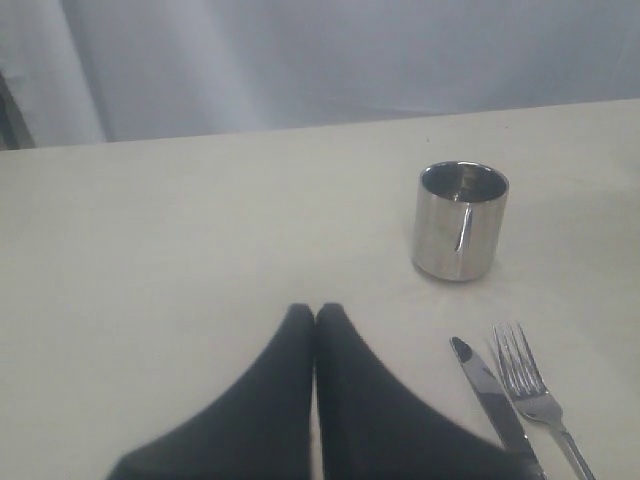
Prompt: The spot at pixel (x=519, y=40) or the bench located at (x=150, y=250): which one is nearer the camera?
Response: The bench located at (x=150, y=250) is the nearer one.

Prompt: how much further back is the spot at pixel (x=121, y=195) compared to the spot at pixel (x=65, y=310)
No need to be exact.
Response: 0.15 metres.

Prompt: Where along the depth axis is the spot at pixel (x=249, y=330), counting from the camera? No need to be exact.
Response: 0.37 metres from the camera.

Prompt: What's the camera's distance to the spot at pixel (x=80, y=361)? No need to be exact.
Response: Its depth is about 0.36 metres.

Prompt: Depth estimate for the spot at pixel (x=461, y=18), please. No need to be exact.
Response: About 0.75 metres.

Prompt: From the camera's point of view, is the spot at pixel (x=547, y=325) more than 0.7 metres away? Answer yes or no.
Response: No

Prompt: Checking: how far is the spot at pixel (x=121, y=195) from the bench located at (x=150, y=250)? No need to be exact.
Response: Roughly 0.12 metres in a straight line.

